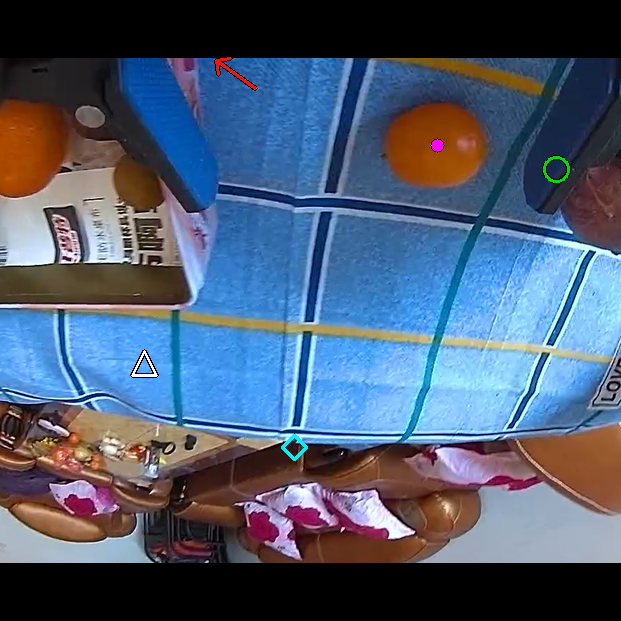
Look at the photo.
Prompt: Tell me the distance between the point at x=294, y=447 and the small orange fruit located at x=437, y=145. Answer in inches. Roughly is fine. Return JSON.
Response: {"result_in": 81}

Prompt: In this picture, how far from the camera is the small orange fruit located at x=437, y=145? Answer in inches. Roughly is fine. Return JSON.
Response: {"result_in": 6}

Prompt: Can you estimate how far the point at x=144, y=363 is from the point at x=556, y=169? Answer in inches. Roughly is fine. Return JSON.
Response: {"result_in": 9}

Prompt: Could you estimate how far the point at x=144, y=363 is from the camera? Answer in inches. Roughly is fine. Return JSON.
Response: {"result_in": 10}

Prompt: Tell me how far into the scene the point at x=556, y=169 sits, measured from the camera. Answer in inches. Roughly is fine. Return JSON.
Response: {"result_in": 3}

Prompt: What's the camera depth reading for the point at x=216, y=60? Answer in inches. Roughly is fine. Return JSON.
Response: {"result_in": 6}

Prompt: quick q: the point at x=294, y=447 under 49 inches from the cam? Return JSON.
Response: {"result": false}

